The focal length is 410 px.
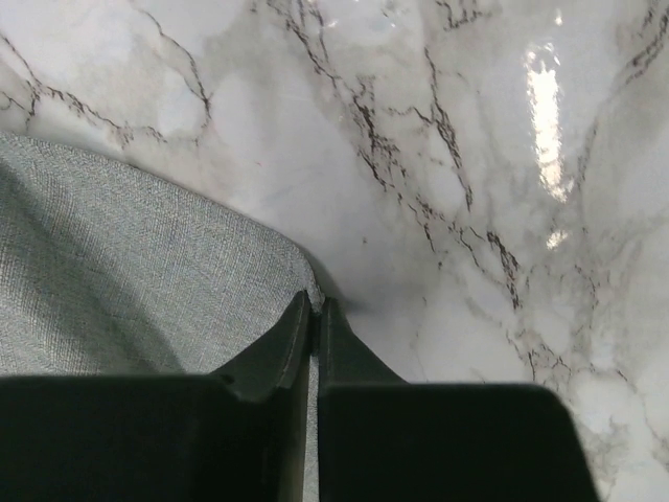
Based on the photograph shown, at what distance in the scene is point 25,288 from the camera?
0.483 feet

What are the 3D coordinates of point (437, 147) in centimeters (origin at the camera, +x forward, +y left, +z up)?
(12.1, -3.0, 3.2)

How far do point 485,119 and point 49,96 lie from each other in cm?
14.0

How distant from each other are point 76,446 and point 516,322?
13.9 cm

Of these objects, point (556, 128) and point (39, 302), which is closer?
point (556, 128)

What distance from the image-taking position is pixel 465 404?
3.2cm

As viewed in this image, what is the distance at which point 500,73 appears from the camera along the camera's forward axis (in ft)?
0.360

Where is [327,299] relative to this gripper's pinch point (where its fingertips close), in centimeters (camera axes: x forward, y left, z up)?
(-1.2, -0.3, 0.4)

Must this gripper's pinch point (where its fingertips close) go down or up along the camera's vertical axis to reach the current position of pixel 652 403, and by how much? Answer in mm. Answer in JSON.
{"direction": "down", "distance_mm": 35}

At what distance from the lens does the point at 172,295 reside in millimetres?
158

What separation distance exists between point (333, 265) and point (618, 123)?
3.68 inches

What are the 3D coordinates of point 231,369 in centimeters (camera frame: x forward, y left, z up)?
(8.1, 2.1, -2.3)

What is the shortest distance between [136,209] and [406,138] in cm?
9.6

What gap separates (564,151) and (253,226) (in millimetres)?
99

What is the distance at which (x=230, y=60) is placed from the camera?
120 mm

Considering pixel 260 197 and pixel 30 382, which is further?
pixel 260 197

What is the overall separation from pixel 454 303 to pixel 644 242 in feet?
0.196

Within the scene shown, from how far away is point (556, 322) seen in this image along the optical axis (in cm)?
13.9

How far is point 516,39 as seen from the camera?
106 mm

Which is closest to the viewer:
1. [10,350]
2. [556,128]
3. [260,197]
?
[556,128]

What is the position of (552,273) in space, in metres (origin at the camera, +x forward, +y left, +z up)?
(0.132, -0.070, -0.006)

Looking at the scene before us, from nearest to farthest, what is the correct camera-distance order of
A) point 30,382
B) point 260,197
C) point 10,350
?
point 30,382 < point 260,197 < point 10,350

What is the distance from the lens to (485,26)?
106 mm

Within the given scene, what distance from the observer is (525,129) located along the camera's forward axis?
0.115 meters

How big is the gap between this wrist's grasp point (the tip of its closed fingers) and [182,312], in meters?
0.056

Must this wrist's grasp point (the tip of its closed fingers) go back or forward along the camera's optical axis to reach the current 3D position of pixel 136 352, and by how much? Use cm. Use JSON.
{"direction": "forward", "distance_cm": 2.3}
